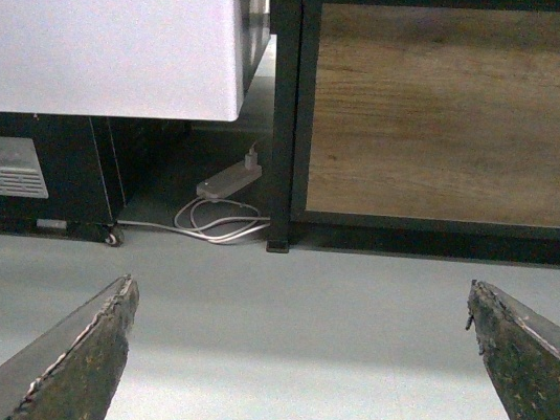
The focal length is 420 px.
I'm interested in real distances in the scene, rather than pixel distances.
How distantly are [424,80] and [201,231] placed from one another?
58.0 cm

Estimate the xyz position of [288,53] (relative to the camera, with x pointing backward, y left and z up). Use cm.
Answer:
(-73.6, -1.5, 27.7)

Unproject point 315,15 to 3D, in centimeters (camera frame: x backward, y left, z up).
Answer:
(-70.4, -6.0, 33.1)

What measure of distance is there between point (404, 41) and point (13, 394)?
2.559ft

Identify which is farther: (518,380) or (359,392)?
(359,392)

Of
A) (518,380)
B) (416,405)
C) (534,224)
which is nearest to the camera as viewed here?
(518,380)

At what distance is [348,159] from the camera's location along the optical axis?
856mm

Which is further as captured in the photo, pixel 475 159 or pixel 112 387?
pixel 475 159

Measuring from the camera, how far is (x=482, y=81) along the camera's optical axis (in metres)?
0.755

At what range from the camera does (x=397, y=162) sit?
0.854 m

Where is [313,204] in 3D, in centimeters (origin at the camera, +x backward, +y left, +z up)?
(-91.7, -7.3, 1.2)

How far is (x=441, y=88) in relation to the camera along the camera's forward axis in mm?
767

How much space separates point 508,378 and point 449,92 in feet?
2.538

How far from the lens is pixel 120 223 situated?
1.004 meters

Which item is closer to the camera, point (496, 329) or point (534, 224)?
point (496, 329)

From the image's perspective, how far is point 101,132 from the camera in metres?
0.887

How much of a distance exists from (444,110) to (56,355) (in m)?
0.826

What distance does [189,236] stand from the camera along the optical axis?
987 mm

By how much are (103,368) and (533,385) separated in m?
0.084

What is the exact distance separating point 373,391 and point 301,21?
636 mm

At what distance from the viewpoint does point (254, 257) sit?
937 mm

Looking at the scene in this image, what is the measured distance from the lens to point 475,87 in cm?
76.2

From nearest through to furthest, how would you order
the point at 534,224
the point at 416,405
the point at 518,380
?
the point at 518,380 → the point at 416,405 → the point at 534,224
